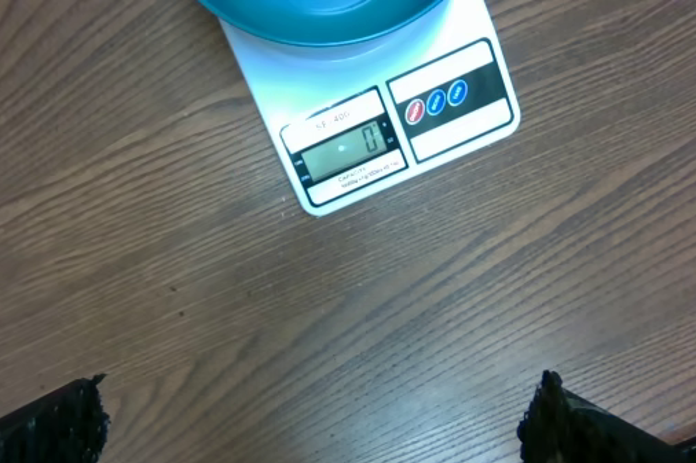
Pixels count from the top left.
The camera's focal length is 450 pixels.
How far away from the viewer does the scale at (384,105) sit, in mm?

281 mm

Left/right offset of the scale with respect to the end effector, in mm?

right by 39 mm

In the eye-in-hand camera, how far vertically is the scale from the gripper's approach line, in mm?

up by 30 mm

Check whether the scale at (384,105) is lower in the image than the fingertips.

no

